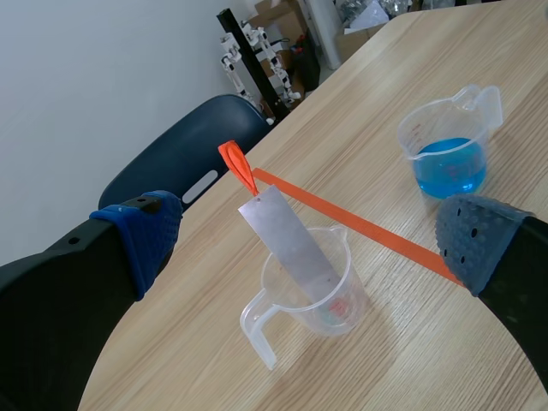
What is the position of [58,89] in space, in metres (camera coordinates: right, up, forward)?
(-0.682, 0.382, 1.042)

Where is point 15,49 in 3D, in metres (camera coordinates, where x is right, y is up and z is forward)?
(-0.750, 0.467, 0.960)

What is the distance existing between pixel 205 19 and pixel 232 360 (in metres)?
1.79

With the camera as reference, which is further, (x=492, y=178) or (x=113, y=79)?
(x=113, y=79)

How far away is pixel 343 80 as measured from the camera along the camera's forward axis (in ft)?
2.29

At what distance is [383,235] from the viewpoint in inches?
15.94

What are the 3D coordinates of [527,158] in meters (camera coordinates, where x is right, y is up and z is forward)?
(0.288, 0.061, 0.382)

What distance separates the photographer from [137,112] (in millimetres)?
1287

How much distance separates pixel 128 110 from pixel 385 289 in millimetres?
1213

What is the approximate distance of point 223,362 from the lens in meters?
0.39

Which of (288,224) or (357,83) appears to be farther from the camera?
(357,83)

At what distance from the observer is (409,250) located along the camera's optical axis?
375mm

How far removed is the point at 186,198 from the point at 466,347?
0.67 m

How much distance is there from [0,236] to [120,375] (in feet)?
2.17

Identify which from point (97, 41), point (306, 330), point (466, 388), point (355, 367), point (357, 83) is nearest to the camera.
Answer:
point (466, 388)

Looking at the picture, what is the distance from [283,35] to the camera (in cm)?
229.6

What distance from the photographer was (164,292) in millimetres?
523

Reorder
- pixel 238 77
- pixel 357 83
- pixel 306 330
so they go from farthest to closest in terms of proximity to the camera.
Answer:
pixel 238 77, pixel 357 83, pixel 306 330

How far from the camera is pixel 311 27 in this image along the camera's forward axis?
2.30 meters

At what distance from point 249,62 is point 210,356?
5.741 ft

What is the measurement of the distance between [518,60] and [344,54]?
1853 mm

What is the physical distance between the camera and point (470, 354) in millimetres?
285

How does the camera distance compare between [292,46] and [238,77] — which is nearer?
[238,77]
